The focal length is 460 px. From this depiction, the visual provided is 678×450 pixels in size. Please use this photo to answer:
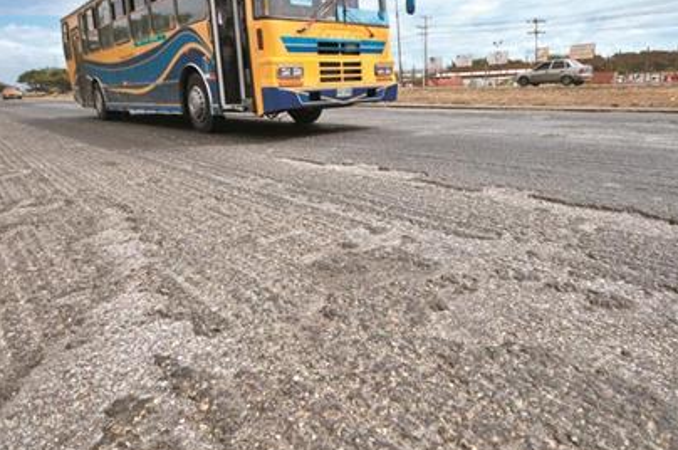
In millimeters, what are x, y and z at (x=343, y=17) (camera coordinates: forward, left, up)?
(6947, -71, 3215)

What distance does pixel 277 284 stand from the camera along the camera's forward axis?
1.87 m

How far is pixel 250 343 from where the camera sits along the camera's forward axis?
1.48 meters

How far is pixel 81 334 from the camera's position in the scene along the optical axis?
1.64 meters

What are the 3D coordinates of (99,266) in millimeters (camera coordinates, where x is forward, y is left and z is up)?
(2246, 1107, -183)

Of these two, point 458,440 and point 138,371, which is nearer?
point 458,440

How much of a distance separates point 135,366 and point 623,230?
2178mm

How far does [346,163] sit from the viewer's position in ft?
14.6

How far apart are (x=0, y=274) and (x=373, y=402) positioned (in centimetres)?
201

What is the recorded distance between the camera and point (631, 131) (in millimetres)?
5948

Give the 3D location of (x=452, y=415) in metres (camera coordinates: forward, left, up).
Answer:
(1.10, -0.27, -0.44)

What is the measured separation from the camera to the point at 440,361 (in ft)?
4.27

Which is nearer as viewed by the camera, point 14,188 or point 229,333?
point 229,333

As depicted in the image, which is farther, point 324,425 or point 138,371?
point 138,371

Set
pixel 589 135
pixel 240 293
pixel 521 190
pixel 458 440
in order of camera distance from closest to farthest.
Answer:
pixel 458 440 → pixel 240 293 → pixel 521 190 → pixel 589 135

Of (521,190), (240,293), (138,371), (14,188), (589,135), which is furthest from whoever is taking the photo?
(589,135)

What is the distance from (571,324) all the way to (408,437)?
0.70 metres

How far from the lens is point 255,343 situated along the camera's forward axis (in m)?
1.48

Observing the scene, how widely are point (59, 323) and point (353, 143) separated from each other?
14.9ft

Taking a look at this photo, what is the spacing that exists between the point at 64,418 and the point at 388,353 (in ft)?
2.77

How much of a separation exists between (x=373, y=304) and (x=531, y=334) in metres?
0.53

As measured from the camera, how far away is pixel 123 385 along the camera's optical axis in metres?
1.35

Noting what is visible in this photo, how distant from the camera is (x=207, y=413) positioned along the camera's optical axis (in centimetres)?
119
